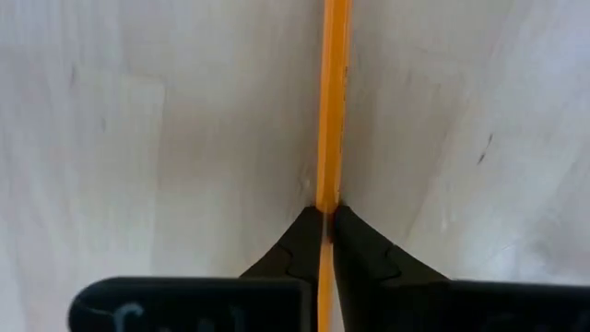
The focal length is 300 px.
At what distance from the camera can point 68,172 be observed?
3.68 inches

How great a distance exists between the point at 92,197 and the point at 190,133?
0.135 feet

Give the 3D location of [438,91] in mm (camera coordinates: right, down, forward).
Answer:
(40, -22, 85)

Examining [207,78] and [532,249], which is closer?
[207,78]

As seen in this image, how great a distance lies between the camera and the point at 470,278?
11.0 cm

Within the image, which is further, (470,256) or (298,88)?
(470,256)

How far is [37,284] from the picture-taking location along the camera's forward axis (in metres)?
0.110

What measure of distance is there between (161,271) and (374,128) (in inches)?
3.54

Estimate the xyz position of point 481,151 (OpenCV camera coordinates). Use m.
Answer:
(0.057, -0.006, 0.092)

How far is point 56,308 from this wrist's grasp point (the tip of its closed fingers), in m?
0.109

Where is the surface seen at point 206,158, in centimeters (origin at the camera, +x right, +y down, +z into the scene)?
(-2.8, -0.4, 9.2)

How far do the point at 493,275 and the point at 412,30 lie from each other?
93 mm

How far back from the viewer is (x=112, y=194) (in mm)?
96

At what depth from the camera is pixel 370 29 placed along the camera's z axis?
0.079 m

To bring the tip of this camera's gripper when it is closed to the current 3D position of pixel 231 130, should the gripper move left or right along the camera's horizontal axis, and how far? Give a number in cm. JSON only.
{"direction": "left", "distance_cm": 3.0}

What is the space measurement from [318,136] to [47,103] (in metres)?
0.079

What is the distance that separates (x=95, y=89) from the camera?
0.084 m

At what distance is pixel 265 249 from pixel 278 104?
51 millimetres

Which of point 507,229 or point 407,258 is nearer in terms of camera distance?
point 407,258

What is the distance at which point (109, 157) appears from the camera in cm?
9.2

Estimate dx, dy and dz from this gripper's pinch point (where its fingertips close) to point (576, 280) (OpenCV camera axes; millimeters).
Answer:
(94, 23, 1)

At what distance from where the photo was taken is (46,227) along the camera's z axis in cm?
10.1

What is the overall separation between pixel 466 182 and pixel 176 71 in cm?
9.4

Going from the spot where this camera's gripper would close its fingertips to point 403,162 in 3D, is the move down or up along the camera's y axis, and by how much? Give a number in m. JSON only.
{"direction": "up", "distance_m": 0.021}

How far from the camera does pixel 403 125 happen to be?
89 millimetres
